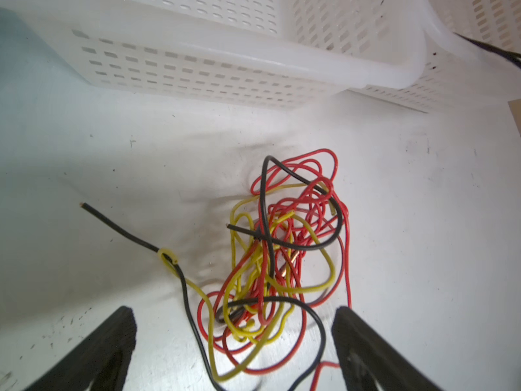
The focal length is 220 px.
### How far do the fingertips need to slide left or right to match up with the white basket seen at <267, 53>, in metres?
0.016 m to the right

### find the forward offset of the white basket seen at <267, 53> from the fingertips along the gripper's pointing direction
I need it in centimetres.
5.7 cm

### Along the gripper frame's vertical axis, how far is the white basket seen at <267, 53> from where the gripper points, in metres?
0.097 m up

